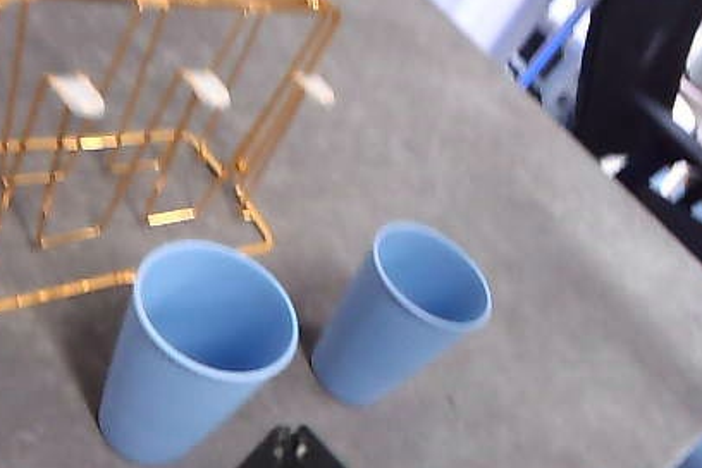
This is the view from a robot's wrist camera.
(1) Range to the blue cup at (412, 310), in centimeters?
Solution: 44.9
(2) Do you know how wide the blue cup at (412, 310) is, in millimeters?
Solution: 68
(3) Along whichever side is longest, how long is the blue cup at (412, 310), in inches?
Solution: 4.8
